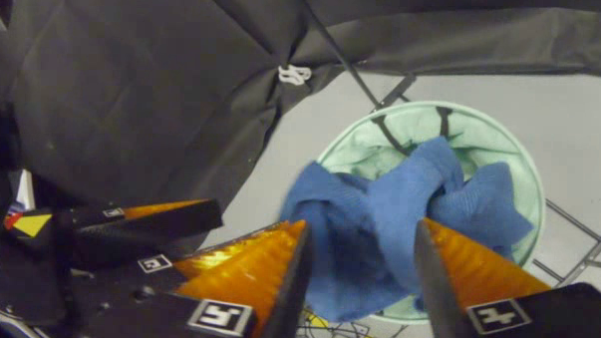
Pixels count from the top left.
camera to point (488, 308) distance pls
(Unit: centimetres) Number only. 7.6
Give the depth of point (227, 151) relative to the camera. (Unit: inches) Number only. 43.3
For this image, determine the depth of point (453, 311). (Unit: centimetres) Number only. 8.7
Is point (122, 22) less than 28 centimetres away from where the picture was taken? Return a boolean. False
